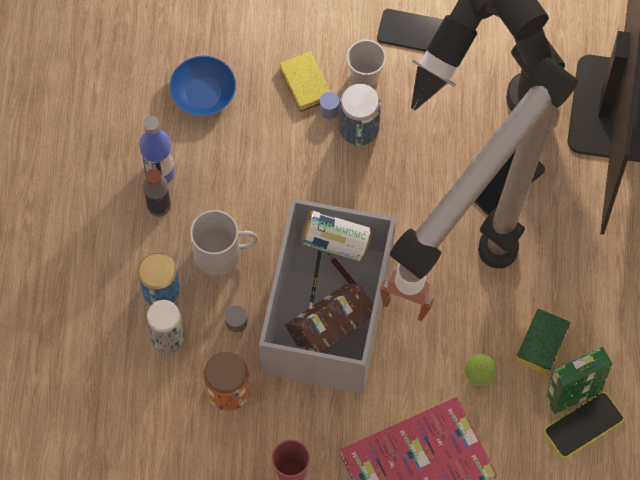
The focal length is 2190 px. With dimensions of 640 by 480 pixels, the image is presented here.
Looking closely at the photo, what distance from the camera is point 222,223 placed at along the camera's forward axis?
425.7 centimetres

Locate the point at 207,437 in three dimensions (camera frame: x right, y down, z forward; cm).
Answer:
(-21.3, 37.5, 415.7)

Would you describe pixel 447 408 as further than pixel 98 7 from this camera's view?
No

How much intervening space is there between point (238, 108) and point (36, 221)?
46.5cm

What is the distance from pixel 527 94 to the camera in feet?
12.189

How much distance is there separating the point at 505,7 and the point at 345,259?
0.628m

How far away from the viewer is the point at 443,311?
4251 mm

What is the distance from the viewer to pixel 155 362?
421.3cm

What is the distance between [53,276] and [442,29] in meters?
0.905

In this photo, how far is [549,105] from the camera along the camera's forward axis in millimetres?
3715

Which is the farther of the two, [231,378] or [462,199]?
[231,378]

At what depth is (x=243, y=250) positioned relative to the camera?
429.9cm

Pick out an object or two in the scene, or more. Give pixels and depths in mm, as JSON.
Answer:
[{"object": "box", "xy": [331, 318], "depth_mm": 4092}, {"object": "bowl", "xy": [202, 85], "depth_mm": 4429}]

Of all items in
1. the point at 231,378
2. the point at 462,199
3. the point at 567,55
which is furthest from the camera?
the point at 567,55

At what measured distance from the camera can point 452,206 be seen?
12.112ft

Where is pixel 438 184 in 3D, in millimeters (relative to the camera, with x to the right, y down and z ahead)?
(235, -110, 4351)

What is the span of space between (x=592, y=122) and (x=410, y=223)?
0.425m

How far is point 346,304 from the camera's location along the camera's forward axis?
410.3cm
